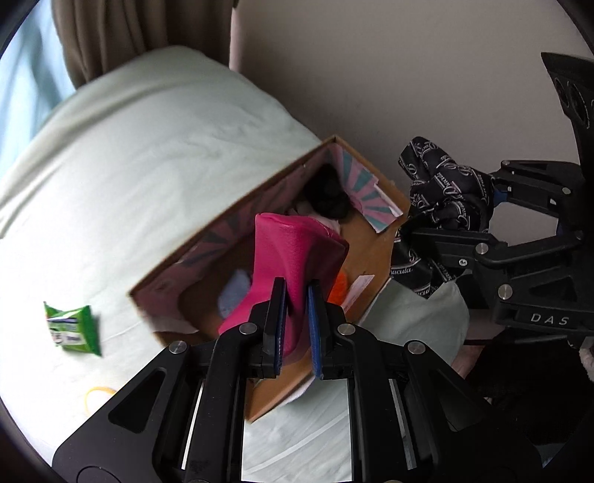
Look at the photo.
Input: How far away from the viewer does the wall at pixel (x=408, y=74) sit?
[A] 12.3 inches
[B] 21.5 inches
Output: [A]
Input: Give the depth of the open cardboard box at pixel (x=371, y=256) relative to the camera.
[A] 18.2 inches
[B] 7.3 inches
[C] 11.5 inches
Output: [C]
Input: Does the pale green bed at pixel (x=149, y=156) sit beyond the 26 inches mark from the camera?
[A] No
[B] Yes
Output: [A]
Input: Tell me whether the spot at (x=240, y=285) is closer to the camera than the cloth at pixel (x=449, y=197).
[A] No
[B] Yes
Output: [A]
